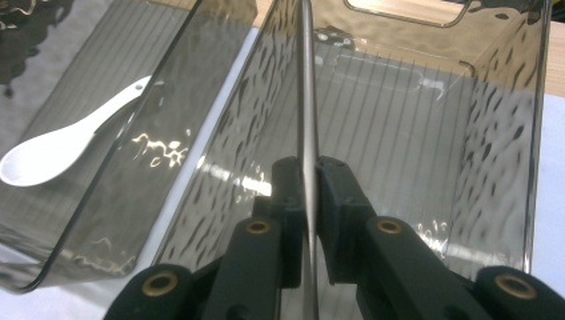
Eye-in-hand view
Q1. camera to the spot at pixel column 53, row 99 distance pls
Use millimetres.
A1. Depth: 259mm.

Q2. which is deeper the spot at pixel column 160, row 134 or the spot at pixel column 87, row 56
A2. The spot at pixel column 87, row 56.

Q3. Depth estimate for the spot at pixel column 239, row 147, please. Use millimetres.
A3. It's about 188mm away.

Q4. The spot at pixel column 212, row 198 or the spot at pixel column 21, row 200: which one is nearer the camera?
A4. That's the spot at pixel column 212, row 198.

